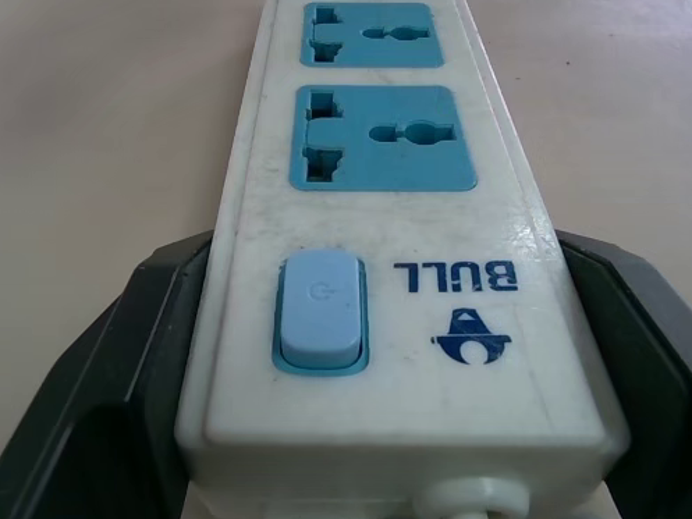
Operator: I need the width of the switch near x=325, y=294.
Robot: 11 millimeters
